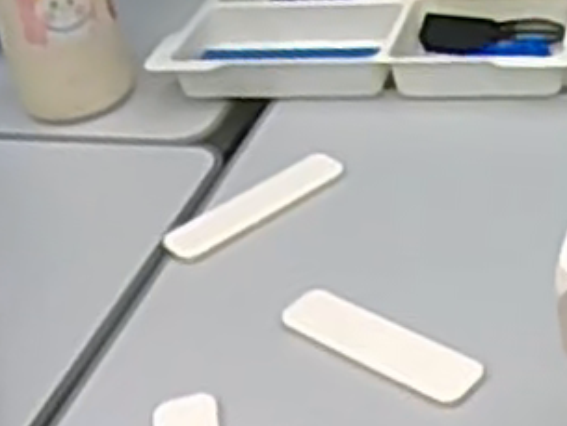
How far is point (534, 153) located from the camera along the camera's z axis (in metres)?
0.70

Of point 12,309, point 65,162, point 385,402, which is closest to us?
point 385,402

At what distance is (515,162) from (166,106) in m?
0.24

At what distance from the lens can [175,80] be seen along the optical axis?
2.733 ft

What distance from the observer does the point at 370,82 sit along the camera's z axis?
2.557 ft

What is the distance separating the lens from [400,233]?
65.9 cm

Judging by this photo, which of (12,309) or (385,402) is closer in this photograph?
(385,402)

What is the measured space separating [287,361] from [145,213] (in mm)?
167

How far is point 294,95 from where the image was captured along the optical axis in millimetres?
790

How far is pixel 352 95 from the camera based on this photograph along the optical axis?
2.563 ft

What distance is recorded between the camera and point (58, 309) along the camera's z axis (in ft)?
2.19

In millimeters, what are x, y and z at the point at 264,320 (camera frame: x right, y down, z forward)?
(-8, 51, 619)

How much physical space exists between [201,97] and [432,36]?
0.496 ft

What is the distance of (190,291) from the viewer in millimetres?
653

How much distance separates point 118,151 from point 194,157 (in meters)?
0.05

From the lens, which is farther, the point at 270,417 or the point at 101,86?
the point at 101,86

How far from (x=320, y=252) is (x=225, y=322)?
6.5 centimetres

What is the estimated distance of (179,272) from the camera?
2.193 ft

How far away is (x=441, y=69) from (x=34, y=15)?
24.5cm

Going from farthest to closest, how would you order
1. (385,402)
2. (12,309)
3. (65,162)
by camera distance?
(65,162) > (12,309) > (385,402)

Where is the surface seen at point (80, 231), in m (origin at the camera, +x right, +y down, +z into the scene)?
(-0.110, 0.009, 0.718)

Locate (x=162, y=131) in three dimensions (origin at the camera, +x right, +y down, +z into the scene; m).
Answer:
(-0.074, -0.050, 0.798)
